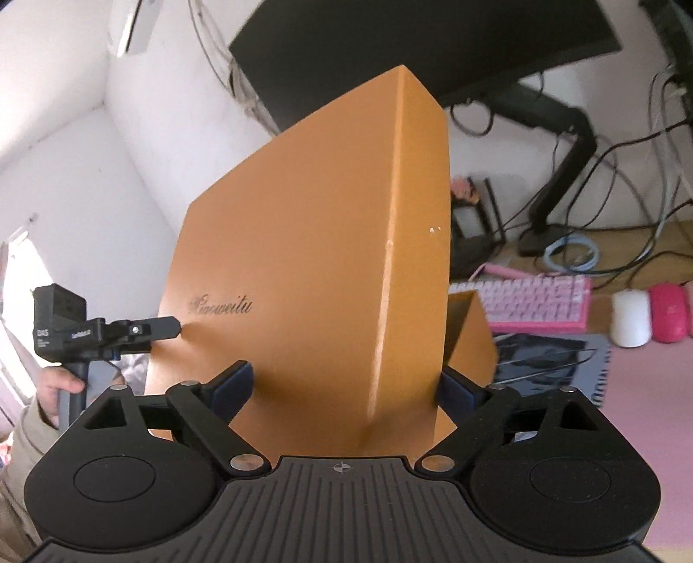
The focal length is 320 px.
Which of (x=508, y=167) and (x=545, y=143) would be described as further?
(x=508, y=167)

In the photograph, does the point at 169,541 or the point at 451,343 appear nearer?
the point at 169,541

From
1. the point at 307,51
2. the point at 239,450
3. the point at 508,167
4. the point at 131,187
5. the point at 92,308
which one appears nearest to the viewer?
the point at 239,450

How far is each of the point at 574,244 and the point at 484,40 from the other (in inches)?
16.43

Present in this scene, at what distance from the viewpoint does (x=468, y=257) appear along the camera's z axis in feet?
2.180

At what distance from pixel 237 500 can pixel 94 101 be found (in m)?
3.081

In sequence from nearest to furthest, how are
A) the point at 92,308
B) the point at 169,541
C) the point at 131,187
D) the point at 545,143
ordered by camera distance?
1. the point at 169,541
2. the point at 545,143
3. the point at 92,308
4. the point at 131,187

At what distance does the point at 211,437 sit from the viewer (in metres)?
0.064

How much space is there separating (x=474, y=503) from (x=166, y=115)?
1856 millimetres

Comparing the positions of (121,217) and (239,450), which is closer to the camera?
(239,450)

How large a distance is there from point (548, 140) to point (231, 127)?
1.072 m

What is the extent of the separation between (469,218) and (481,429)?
74.6cm

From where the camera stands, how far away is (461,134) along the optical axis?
1.995 feet

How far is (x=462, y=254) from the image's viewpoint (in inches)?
26.86

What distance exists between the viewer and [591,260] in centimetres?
44.1

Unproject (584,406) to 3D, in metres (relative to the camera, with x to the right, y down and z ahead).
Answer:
(0.065, 0.032, 0.066)

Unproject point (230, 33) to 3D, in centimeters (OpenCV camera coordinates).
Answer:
(-37.2, -84.9, 77.9)

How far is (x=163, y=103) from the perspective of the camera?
1.289 m

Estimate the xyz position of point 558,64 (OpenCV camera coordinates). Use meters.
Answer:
(0.249, -0.261, 0.244)

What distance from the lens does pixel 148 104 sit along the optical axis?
1.400 m

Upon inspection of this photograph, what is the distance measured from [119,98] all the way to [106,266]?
1.259 meters

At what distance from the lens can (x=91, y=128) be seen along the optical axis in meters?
1.812

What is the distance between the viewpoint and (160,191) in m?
2.029
